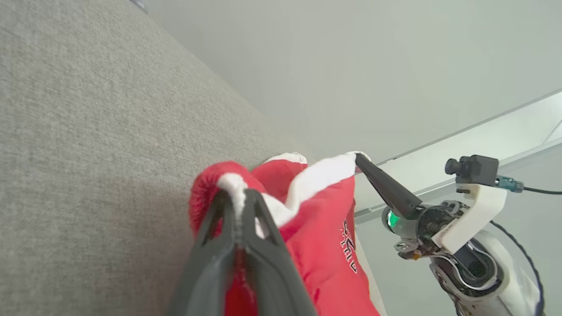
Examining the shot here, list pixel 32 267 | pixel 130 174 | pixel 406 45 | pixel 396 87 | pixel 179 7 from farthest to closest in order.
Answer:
1. pixel 396 87
2. pixel 406 45
3. pixel 179 7
4. pixel 130 174
5. pixel 32 267

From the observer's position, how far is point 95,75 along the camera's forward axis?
0.143m

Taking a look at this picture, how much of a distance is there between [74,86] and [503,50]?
40.52 inches

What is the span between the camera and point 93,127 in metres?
0.128

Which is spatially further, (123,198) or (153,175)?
(153,175)

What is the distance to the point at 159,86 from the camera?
196mm

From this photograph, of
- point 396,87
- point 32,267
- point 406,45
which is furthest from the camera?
point 396,87

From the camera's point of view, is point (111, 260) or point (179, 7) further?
point (179, 7)

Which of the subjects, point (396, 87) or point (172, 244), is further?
point (396, 87)

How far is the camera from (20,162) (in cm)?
9.1

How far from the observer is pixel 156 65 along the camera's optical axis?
207mm

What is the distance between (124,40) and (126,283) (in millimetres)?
147

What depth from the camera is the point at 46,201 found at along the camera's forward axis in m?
0.094

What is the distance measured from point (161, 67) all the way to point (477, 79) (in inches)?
38.56

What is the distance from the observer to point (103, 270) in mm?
102

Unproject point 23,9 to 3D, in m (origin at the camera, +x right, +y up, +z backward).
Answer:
(-0.109, 0.064, -0.120)

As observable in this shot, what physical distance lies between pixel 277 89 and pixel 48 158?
27.30 inches

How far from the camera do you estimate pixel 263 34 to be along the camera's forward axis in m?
0.625

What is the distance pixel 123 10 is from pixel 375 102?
0.811m

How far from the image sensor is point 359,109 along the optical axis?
3.059 feet

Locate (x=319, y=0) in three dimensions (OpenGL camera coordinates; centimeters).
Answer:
(6.9, 29.0, -59.6)

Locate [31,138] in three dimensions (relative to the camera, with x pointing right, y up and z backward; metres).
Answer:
(-0.087, 0.007, -0.098)

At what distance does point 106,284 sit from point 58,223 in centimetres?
2.7
